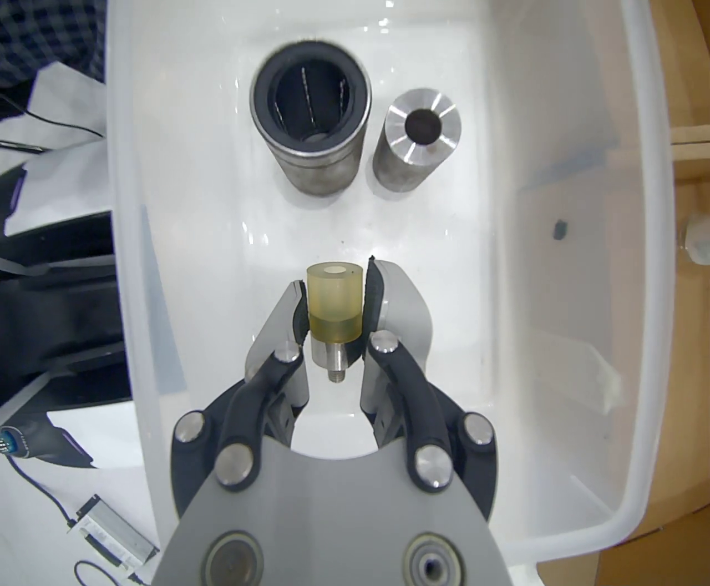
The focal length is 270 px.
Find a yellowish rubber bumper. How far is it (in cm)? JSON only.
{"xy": [334, 300], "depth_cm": 10.4}
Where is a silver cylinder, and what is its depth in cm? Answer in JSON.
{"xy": [415, 142], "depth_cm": 13.2}
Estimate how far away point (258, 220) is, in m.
0.182
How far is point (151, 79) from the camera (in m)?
0.110
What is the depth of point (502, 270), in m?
0.179
